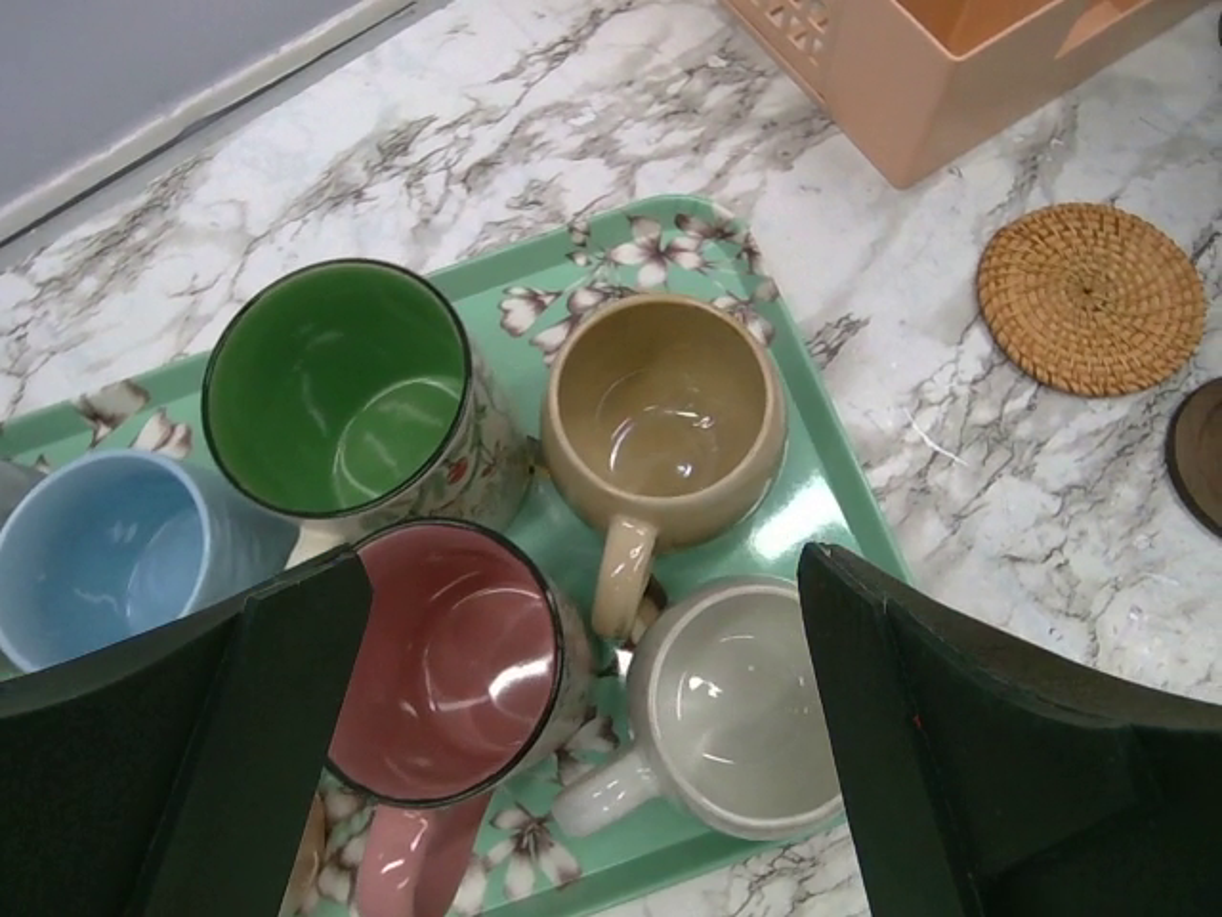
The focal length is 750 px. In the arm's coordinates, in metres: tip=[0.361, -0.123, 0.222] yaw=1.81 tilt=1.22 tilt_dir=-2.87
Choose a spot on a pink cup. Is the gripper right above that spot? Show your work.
Pink cup: pixel (472, 669)
Going straight down, the gripper lands at: (633, 643)
Error right in the image ≈ -0.075 m
Error up in the image ≈ -0.004 m
Image right, in the arm's axes = (cos(yaw), sin(yaw)) = (cos(1.81), sin(1.81)) = (-0.237, 0.972)
Image up, in the arm's axes = (-sin(yaw), cos(yaw)) = (-0.972, -0.237)
Move = error right × image right + error up × image up = -0.075 × (-0.237, 0.972) + (-0.004) × (-0.972, -0.237) = (0.022, -0.072) m
Goal = tip + move = (0.361, -0.123) + (0.022, -0.072) = (0.383, -0.195) m
Length of the move = √(0.022² + (-0.072)²) = 0.075 m
Lined up (within 0.02 m)? 0.075 ≥ 0.02, so no
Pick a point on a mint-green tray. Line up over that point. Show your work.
Mint-green tray: pixel (520, 297)
Going straight down, the gripper lands at: (633, 643)
Error right in the image ≈ -0.061 m
Error up in the image ≈ 0.187 m
Image right, in the arm's axes = (cos(yaw), sin(yaw)) = (cos(1.81), sin(1.81)) = (-0.237, 0.972)
Image up, in the arm's axes = (-sin(yaw), cos(yaw)) = (-0.972, -0.237)
Move = error right × image right + error up × image up = -0.061 × (-0.237, 0.972) + 0.187 × (-0.972, -0.237) = (-0.167, -0.104) m
Goal = tip + move = (0.361, -0.123) + (-0.167, -0.104) = (0.194, -0.227) m
Length of the move = √((-0.167)² + (-0.104)²) = 0.197 m
Lined up before moving (within 0.02 m)? 0.197 ≥ 0.02, so no
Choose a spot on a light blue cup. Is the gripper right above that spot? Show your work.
Light blue cup: pixel (128, 539)
Going straight down, the gripper lands at: (633, 643)
Error right in the image ≈ -0.236 m
Error up in the image ≈ 0.053 m
Image right, in the arm's axes = (cos(yaw), sin(yaw)) = (cos(1.81), sin(1.81)) = (-0.237, 0.972)
Image up, in the arm's axes = (-sin(yaw), cos(yaw)) = (-0.972, -0.237)
Move = error right × image right + error up × image up = -0.236 × (-0.237, 0.972) + 0.053 × (-0.972, -0.237) = (0.004, -0.242) m
Goal = tip + move = (0.361, -0.123) + (0.004, -0.242) = (0.365, -0.365) m
Length of the move = √(0.004² + (-0.242)²) = 0.242 m
Lined up (within 0.02 m)? 0.242 ≥ 0.02, so no
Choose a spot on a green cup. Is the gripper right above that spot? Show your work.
Green cup: pixel (358, 415)
Going straight down, the gripper lands at: (633, 643)
Error right in the image ≈ -0.134 m
Error up in the image ≈ 0.114 m
Image right, in the arm's axes = (cos(yaw), sin(yaw)) = (cos(1.81), sin(1.81)) = (-0.237, 0.972)
Image up, in the arm's axes = (-sin(yaw), cos(yaw)) = (-0.972, -0.237)
Move = error right × image right + error up × image up = -0.134 × (-0.237, 0.972) + 0.114 × (-0.972, -0.237) = (-0.079, -0.157) m
Goal = tip + move = (0.361, -0.123) + (-0.079, -0.157) = (0.282, -0.280) m
Length of the move = √((-0.079)² + (-0.157)²) = 0.176 m
Lined up (within 0.02 m)? 0.176 ≥ 0.02, so no
